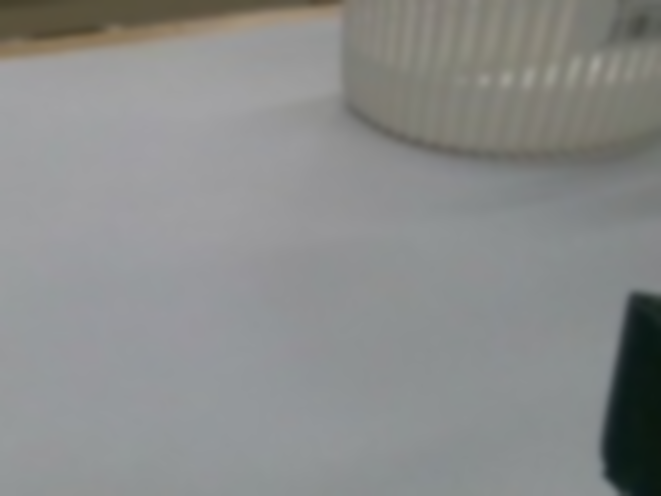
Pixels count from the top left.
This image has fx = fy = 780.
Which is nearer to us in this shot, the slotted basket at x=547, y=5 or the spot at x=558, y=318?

The spot at x=558, y=318

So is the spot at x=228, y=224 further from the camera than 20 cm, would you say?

Yes

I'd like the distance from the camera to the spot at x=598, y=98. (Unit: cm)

32 cm

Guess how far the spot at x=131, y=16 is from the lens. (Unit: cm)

146 cm

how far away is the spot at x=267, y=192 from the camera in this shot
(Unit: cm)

30 cm

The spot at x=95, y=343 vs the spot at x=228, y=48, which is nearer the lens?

The spot at x=95, y=343

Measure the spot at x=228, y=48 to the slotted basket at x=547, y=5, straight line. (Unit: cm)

20 cm

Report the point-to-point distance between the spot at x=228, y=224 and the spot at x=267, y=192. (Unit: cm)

3 cm

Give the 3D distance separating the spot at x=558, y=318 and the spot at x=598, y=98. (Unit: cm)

12 cm

